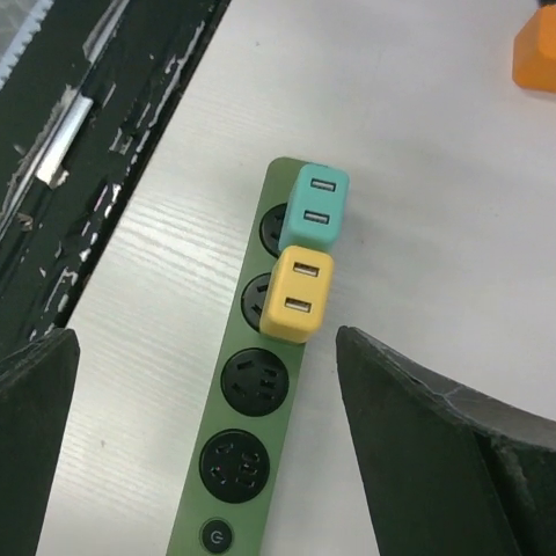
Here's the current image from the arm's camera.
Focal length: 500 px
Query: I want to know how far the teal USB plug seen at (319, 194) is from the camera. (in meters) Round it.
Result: about 0.25 meters
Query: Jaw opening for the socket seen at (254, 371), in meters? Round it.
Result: about 0.04 meters
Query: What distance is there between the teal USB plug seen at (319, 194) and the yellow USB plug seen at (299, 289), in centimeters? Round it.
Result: about 5 centimeters
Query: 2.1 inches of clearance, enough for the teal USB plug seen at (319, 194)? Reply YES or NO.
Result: YES
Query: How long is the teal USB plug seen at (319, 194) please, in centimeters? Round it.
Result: about 4 centimeters
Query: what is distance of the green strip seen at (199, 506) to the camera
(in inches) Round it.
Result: about 10 inches
